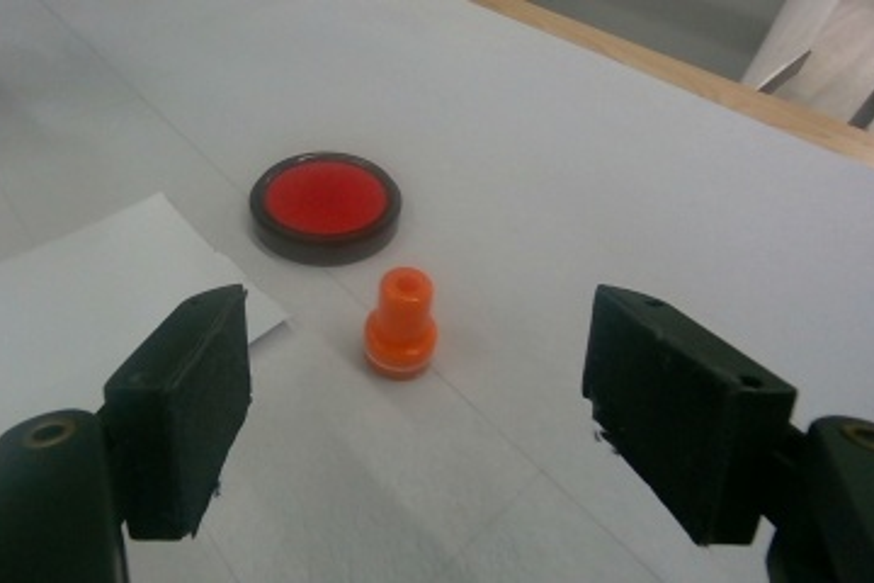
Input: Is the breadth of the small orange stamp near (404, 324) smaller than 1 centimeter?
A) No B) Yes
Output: A
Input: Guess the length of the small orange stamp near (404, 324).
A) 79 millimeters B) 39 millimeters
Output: B
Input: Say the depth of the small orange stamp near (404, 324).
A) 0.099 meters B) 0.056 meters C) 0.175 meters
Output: C
